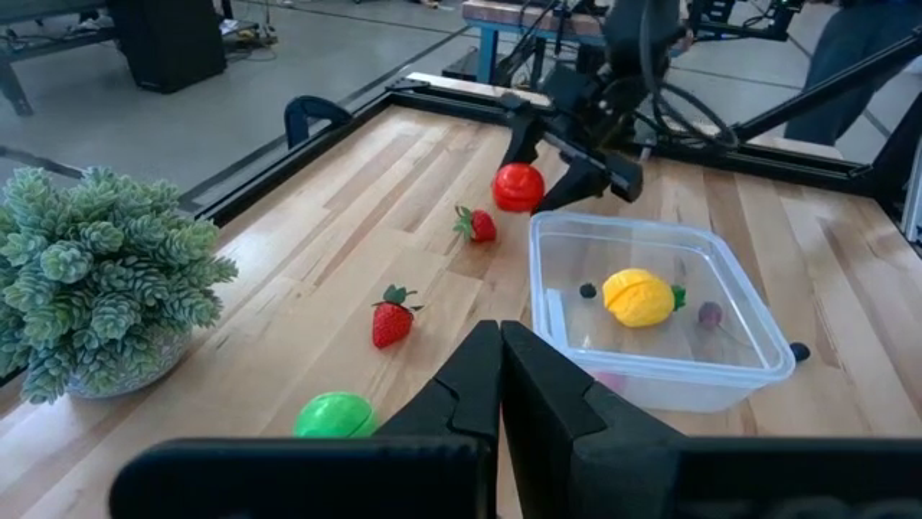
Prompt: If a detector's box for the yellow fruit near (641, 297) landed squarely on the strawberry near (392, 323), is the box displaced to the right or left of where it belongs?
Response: Left

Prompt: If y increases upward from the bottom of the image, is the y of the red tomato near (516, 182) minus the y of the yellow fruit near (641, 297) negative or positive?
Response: Positive

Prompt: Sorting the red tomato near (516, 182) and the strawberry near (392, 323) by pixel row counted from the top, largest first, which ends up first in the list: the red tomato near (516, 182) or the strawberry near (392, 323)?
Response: The strawberry

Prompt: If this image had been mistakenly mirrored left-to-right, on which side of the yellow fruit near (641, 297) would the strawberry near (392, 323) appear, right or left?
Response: Right

